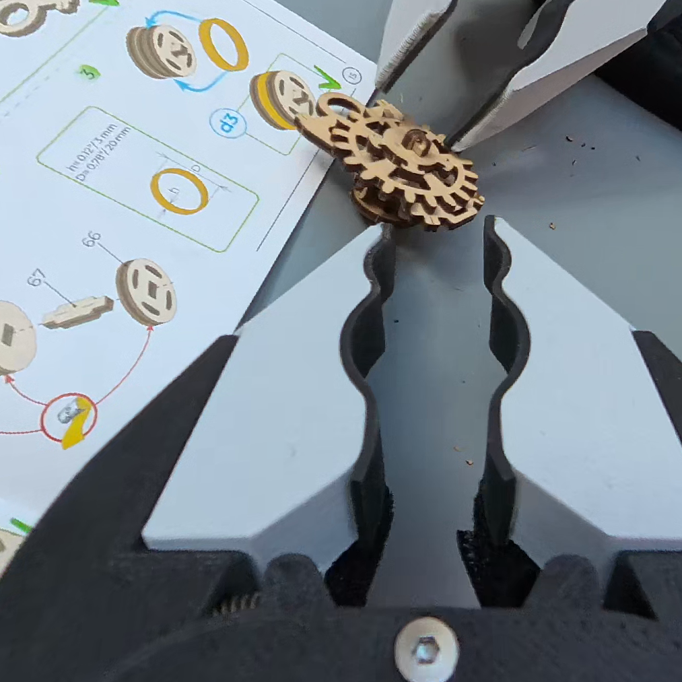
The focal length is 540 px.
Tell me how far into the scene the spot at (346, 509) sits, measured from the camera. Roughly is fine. The z-distance from the camera to the spot at (346, 509) is 3 inches.
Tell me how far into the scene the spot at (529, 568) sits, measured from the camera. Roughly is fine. The z-distance from the camera to the spot at (529, 568) is 6 inches.
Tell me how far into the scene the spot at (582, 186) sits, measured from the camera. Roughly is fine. The z-distance from the camera to the spot at (582, 186) is 8 inches.
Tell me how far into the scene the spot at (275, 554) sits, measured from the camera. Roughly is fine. The z-distance from the camera to the spot at (275, 554) is 3 inches.
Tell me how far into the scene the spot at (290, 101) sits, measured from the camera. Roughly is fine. The z-distance from the camera to the spot at (290, 101) is 7 inches.
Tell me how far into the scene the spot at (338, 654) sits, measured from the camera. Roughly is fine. The z-distance from the camera to the spot at (338, 654) is 2 inches.
